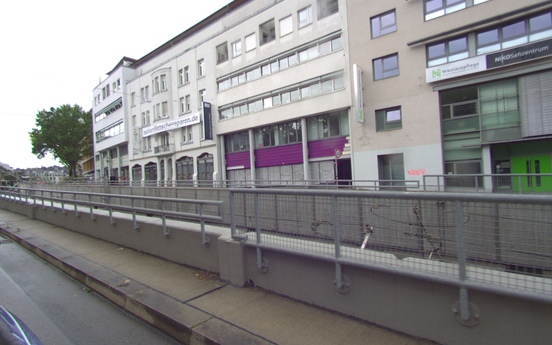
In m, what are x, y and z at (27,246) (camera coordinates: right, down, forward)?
(-5.25, 1.52, 6.43)

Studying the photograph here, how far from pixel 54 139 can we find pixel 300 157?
6187 cm

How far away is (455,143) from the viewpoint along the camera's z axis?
20.2 m

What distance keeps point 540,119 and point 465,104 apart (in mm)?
3784

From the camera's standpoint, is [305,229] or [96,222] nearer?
[96,222]

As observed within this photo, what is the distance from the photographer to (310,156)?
27197mm

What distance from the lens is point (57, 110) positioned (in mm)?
69587

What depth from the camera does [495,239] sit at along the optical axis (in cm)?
885

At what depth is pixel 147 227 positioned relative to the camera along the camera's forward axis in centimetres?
2141

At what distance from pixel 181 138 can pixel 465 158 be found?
30028mm

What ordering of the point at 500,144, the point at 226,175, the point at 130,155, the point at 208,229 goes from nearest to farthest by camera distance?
1. the point at 208,229
2. the point at 500,144
3. the point at 226,175
4. the point at 130,155

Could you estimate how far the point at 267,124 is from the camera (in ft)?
96.0

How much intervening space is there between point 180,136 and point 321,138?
63.9 feet

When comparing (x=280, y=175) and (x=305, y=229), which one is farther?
(x=280, y=175)

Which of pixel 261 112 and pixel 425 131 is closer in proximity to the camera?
pixel 425 131

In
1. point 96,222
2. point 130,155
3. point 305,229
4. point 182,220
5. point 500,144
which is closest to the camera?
point 96,222

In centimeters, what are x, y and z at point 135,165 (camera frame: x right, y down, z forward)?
(-2096, -98, 4579)

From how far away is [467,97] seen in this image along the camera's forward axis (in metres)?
19.8

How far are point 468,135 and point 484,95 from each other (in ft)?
8.11

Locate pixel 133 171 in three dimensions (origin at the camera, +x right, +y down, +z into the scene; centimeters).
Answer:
(-2148, -16, 4650)

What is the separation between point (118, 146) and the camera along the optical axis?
50.8 m

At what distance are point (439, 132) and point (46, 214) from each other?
21.0 meters

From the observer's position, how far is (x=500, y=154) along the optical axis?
65.3 ft
